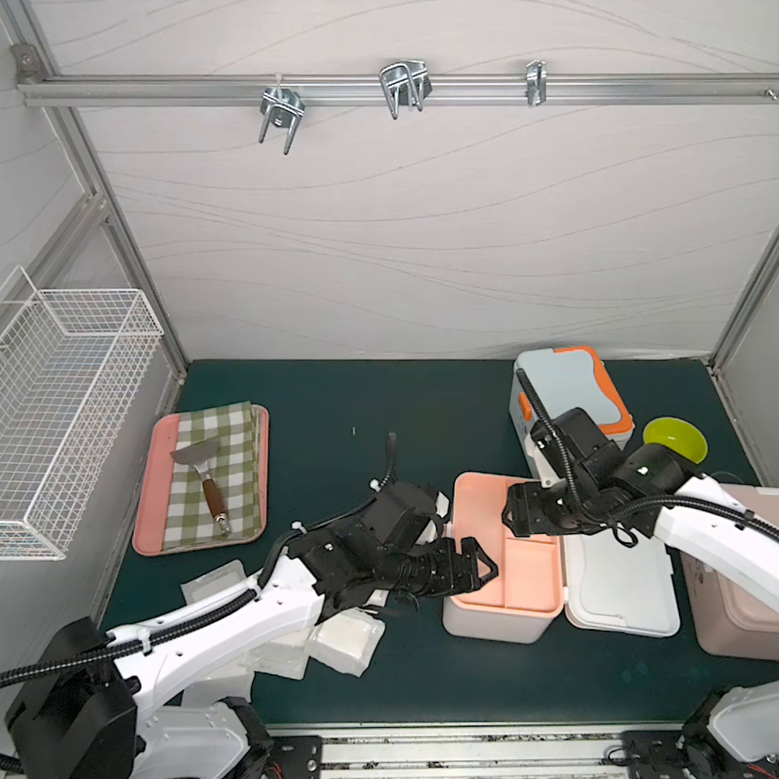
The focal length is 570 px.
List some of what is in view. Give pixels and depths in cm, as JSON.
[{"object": "green checkered cloth", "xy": [236, 469], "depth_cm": 105.0}, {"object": "spatula with wooden handle", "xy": [206, 450], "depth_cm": 108.2}]
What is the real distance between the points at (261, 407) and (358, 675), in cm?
56.2
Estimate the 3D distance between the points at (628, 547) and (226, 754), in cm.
48.8
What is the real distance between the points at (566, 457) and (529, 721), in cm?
43.4
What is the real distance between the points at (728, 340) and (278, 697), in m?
1.093
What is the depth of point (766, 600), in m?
0.480
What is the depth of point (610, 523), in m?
0.553
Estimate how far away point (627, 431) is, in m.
0.936
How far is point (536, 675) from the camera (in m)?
0.834
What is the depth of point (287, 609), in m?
0.517
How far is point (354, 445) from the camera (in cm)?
110.8
